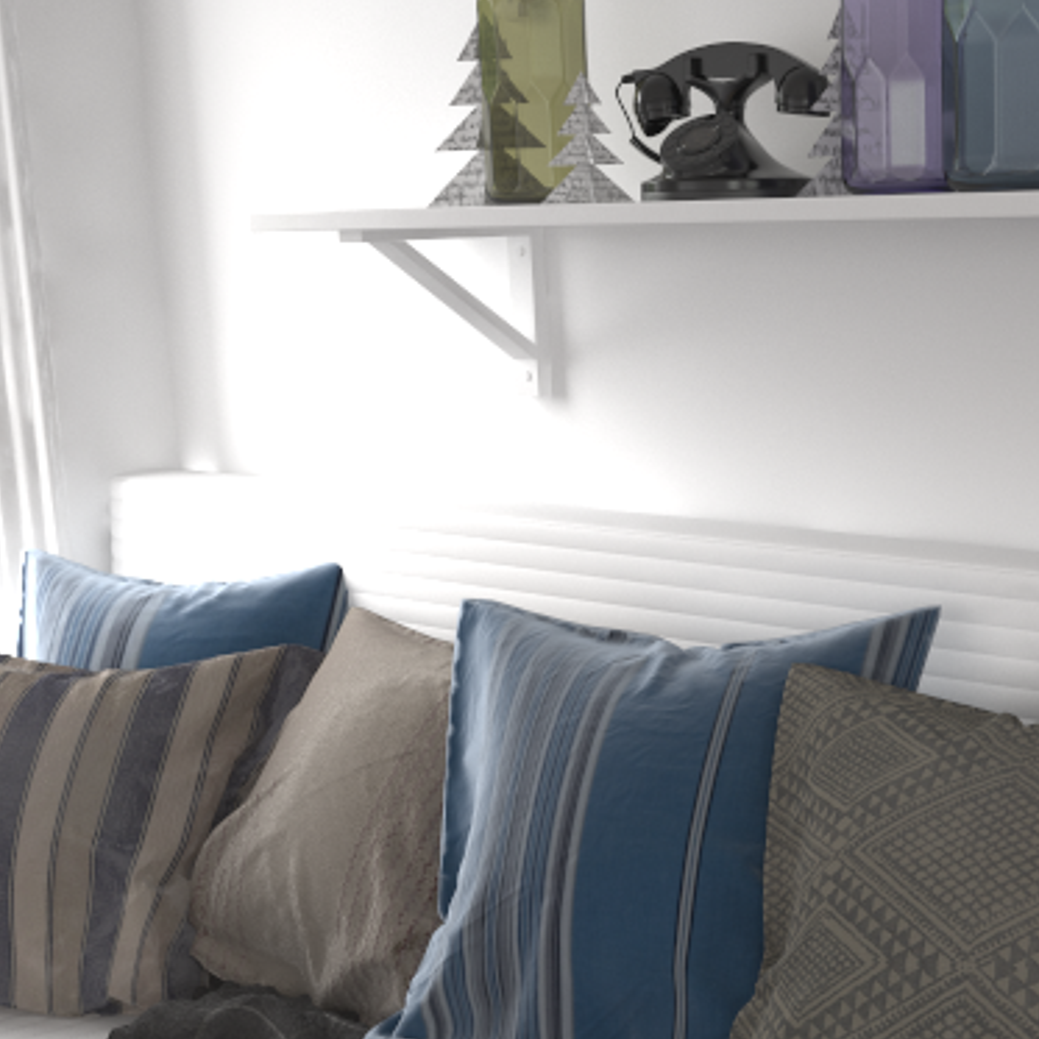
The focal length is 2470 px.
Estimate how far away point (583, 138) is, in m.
2.39
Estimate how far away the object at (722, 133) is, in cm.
238.0
